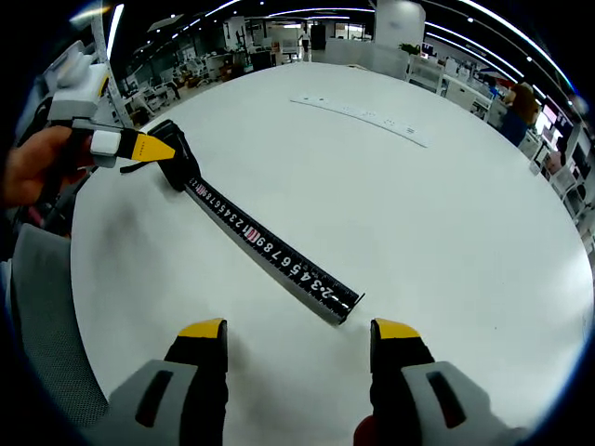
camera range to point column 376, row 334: 8.5 centimetres.
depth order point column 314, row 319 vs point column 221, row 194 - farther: Point column 221, row 194.
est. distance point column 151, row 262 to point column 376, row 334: 21.9 centimetres.
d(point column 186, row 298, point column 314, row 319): 11.4 centimetres.
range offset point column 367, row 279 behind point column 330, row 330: 2.1 centimetres.
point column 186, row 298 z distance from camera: 14.8 centimetres.
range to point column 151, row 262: 16.8 centimetres.
